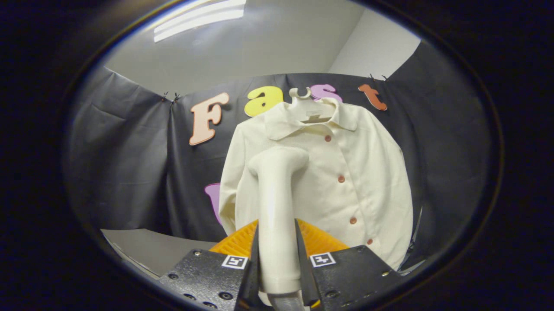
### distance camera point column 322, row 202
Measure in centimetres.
24.1

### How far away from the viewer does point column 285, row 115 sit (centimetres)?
29.7

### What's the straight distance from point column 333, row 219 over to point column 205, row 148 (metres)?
0.655

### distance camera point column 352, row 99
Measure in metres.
0.712

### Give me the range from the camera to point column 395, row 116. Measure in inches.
26.0

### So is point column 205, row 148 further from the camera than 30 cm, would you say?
Yes.

